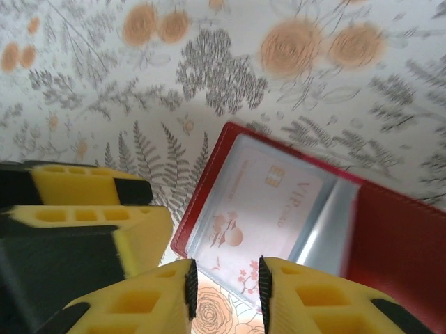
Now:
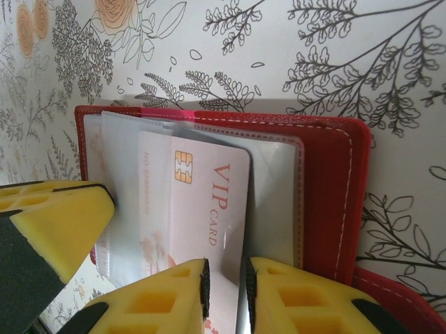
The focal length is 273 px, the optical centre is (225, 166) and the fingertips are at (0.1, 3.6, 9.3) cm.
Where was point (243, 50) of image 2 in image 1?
[397, 135]
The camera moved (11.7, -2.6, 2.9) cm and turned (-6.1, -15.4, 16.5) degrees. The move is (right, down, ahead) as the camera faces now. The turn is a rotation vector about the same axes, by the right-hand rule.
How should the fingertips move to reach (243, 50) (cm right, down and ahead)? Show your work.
In image 1: (397, 135)
Lens distortion: small
Corrected for the turn = (397, 135) rotated by (6.1, 15.4, -16.5) degrees = (504, 19)
Disparity in x = 504 - 243 = 261 px
Pixels from centre = 504 - 225 = 279 px
Depth = (focal length * move right - pixels from centre * move ahead) / disparity = (273 * 11.7 - 279 * 2.9) / 261 = (3194.1 - 809.1) / 261 = 2385 / 261 = 9.1 cm
Right of the camera = (x - centre x) * depth / focal length = (243 - 225) * 9.1 / 273 = 0.6 cm
Down from the camera = (y - centre y) * depth / focal length = (50 - 166) * 9.1 / 273 = -3.9 cm
Offset = (right, down, depth) - fingertips = (0.6, -3.9, 9.1) - (0.1, 3.6, 9.3) = (0.5, -7.5, -0.2) cm
Between the fingers? no
